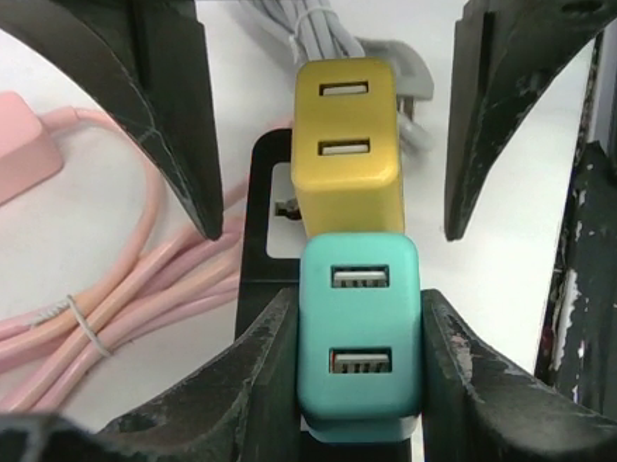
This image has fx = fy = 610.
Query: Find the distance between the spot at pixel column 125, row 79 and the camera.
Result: 149 millimetres
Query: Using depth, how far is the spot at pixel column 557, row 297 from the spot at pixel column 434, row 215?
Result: 66 millimetres
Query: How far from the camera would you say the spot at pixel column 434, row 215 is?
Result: 279 millimetres
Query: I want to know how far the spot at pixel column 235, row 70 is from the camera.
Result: 350 millimetres
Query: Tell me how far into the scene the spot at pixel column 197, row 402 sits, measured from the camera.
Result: 79 millimetres
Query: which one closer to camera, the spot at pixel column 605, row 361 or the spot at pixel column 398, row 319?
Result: The spot at pixel column 398, row 319
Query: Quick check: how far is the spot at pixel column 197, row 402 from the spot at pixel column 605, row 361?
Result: 201 millimetres
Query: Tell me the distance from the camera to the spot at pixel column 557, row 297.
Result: 249 millimetres
